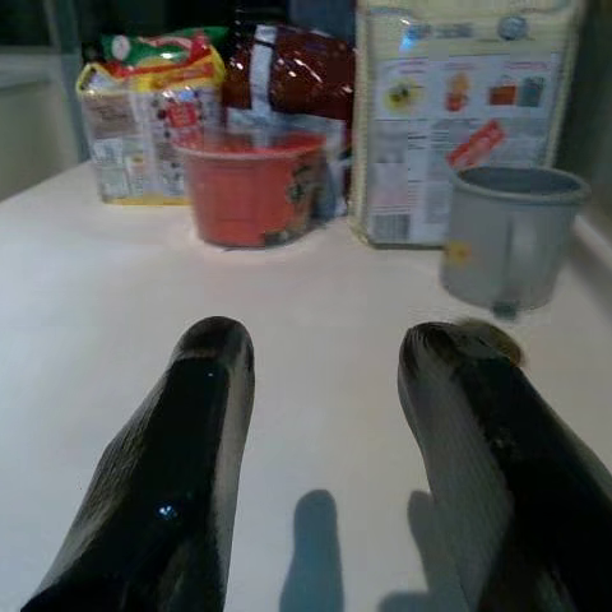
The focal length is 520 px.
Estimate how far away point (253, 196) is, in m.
0.409
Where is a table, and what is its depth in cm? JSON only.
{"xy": [31, 333], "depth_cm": 32.3}
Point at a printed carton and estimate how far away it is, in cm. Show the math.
Pixel: (468, 114)
Endpoints: (359, 119), (560, 126)
Span in the image = sqrt((560 - 359)^2 + (126 - 119)^2) = 201 px
Real span: about 14.6 cm
Distance from the camera = focal length * real span / span in the image = 520 * 14.6 / 201 = 37.8 cm
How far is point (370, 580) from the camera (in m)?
0.176
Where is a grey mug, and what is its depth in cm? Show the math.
Pixel: (511, 237)
Endpoints: (450, 213), (564, 256)
Span in the image = sqrt((564 - 450)^2 + (256 - 213)^2) = 122 px
Real span: about 7.5 cm
Distance from the camera = focal length * real span / span in the image = 520 * 7.5 / 122 = 32.0 cm
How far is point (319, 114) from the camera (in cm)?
46.5
